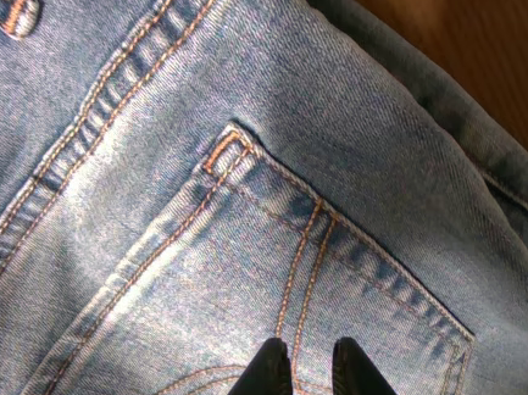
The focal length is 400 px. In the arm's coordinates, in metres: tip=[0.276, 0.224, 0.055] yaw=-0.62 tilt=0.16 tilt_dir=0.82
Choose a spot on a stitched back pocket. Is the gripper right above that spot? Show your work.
Stitched back pocket: at (250, 267)
Spot straight below the gripper: (307, 301)
Gap right in the picture ≈ -0.017 m
Gap up in the picture ≈ 0.012 m
Picture right, in the arm's axes = (cos(yaw), sin(yaw)) = (cos(-0.62), sin(-0.62)) = (0.814, -0.581)
Picture up, in the arm's axes = (-sin(yaw), cos(yaw)) = (0.581, 0.814)
Move = gap right × picture right + gap up × picture up = -0.017 × (0.814, -0.581) + 0.012 × (0.581, 0.814) = (-0.007, 0.020) m
New position = tip + move = (0.276, 0.224) + (-0.007, 0.020) = (0.269, 0.244) m
Length of the move = √((-0.007)² + 0.020²) = 0.021 m
Lined up (within 0.02 m)? 0.021 ≥ 0.02, so no
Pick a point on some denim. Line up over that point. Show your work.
Denim: at (220, 179)
Spot straight below the gripper: (307, 301)
Gap right in the picture ≈ -0.023 m
Gap up in the picture ≈ 0.040 m
Picture right, in the arm's axes = (cos(yaw), sin(yaw)) = (cos(-0.62), sin(-0.62)) = (0.814, -0.581)
Picture up, in the arm's axes = (-sin(yaw), cos(yaw)) = (0.581, 0.814)
Move = gap right × picture right + gap up × picture up = -0.023 × (0.814, -0.581) + 0.040 × (0.581, 0.814) = (0.005, 0.046) m
New position = tip + move = (0.276, 0.224) + (0.005, 0.046) = (0.281, 0.270) m
Length of the move = √(0.005² + 0.046²) = 0.046 m
Lined up before moving (within 0.02 m)? 0.046 ≥ 0.02, so no
